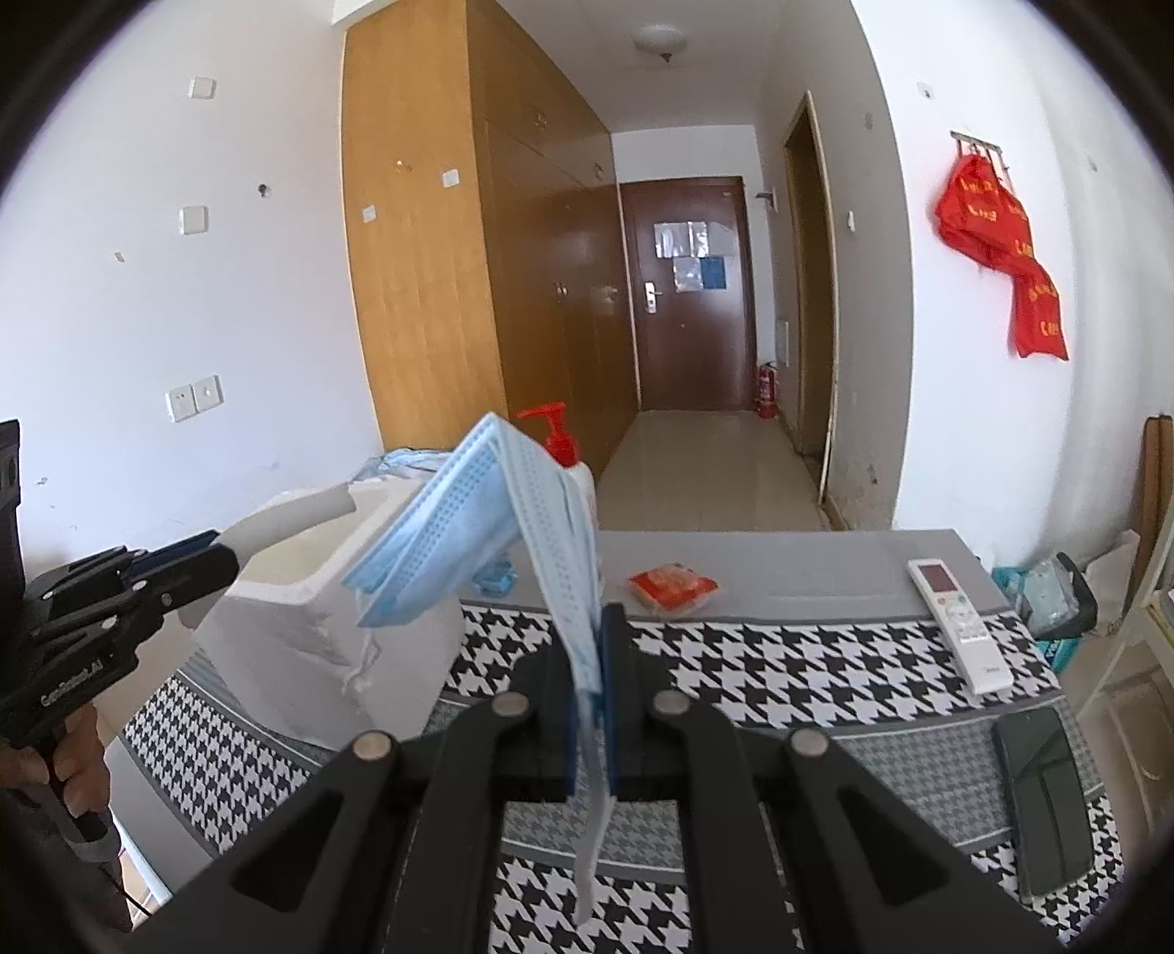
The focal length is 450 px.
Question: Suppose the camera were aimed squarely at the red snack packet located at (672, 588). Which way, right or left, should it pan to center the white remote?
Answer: right

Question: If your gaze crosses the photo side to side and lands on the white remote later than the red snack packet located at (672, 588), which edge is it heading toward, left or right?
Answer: right

